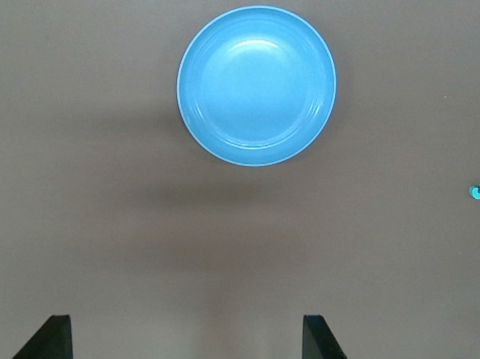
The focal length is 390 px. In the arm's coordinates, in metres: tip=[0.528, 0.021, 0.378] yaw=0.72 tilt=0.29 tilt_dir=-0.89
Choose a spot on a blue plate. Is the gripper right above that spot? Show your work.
Blue plate: at (257, 70)
Spot straight below the gripper: (207, 117)
Offset right in the image: about 0.065 m
Offset up in the image: about 0.057 m
Image right, in the arm's axes = (cos(yaw), sin(yaw)) = (cos(0.72), sin(0.72)) = (0.752, 0.659)
Image up, in the arm's axes = (-sin(yaw), cos(yaw)) = (-0.659, 0.752)
Move = offset right * image right + offset up * image up = 0.065 * (0.752, 0.659) + 0.057 * (-0.659, 0.752) = (0.011, 0.086) m
Target = tip + move = (0.528, 0.021) + (0.011, 0.086) = (0.539, 0.107) m
Distance to move = sqrt(0.011^2 + 0.086^2) = 0.087 m
Lined up (within 0.02 m)? 0.087 >= 0.02, so no
